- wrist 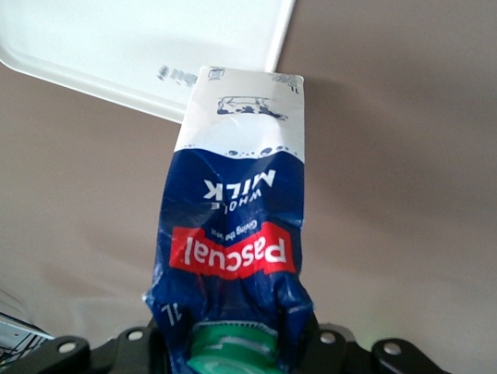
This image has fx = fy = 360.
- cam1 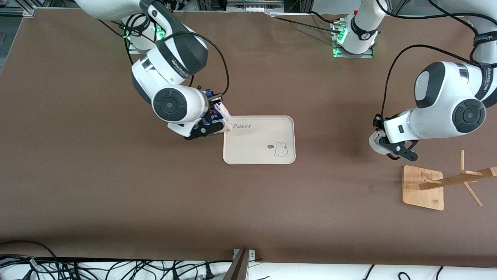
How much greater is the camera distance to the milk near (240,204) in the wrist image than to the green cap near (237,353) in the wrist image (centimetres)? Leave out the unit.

3.8

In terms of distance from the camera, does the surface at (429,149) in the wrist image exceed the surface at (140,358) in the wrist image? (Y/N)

Y

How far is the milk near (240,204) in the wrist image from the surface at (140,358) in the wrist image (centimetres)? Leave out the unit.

6.9

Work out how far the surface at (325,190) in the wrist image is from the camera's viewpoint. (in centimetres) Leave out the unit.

41.6

